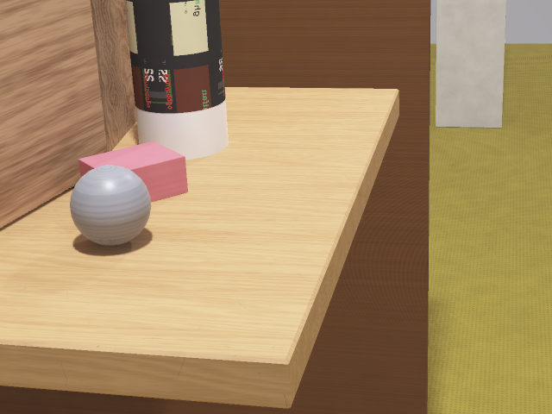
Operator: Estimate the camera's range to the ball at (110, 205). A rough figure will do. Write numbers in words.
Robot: sixty-five centimetres
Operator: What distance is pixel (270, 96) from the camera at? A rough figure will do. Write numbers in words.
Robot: one hundred one centimetres
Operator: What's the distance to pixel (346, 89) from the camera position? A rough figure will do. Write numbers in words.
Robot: one hundred two centimetres
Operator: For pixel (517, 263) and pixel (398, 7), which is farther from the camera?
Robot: pixel (517, 263)
